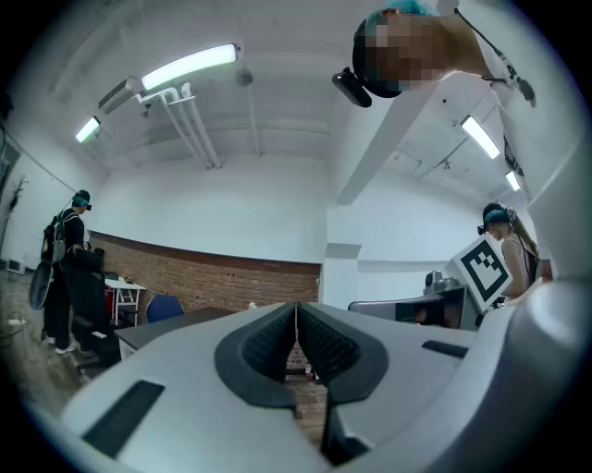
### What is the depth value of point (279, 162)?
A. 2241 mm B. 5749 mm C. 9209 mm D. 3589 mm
A

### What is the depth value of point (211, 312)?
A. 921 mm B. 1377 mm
B

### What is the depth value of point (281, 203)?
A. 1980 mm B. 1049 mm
A

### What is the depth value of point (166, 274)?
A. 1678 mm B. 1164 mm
A

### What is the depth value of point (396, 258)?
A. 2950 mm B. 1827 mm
B

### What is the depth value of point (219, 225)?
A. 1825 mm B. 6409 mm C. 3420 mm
A

